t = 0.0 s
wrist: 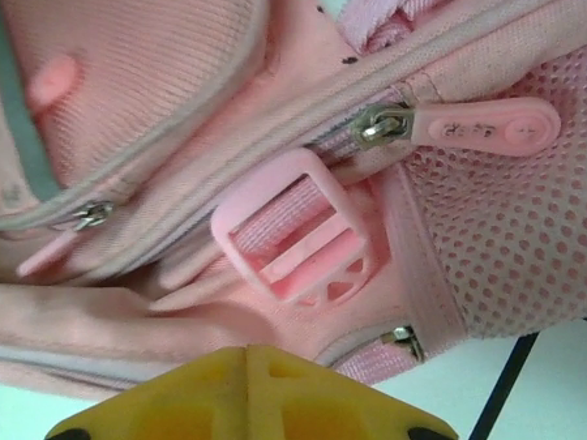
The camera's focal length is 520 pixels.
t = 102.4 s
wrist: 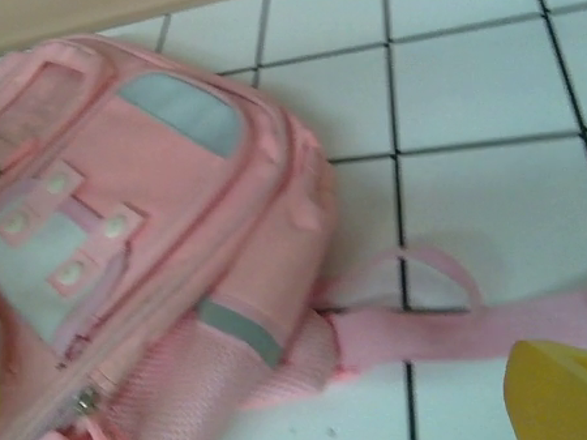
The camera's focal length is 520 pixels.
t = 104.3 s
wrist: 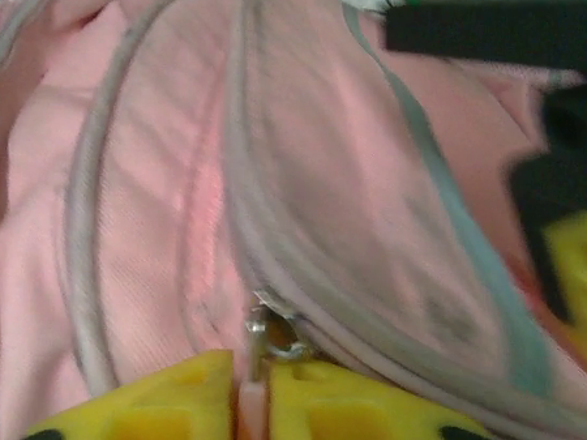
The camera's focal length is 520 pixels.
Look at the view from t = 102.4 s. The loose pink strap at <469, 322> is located nineteen centimetres from the end effector's fingertips.
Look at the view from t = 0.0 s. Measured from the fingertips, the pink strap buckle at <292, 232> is four centimetres away.
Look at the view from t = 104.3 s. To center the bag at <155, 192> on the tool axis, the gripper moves two centimetres left and one centimetre up.
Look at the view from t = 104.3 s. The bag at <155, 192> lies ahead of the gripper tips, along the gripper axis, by four centimetres.
